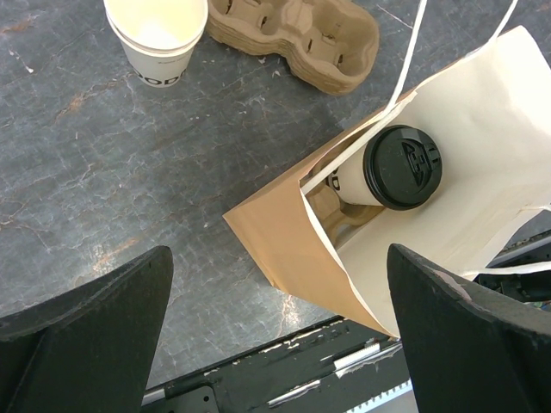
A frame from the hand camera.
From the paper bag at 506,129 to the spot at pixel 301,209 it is 21.5 cm.
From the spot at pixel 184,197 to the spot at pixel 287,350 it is 23.0 cm.
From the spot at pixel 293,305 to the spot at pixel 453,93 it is 30.4 cm.
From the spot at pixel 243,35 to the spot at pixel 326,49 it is 12.6 cm.
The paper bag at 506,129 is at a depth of 30.9 cm.
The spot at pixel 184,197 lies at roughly 44.8 cm from the camera.
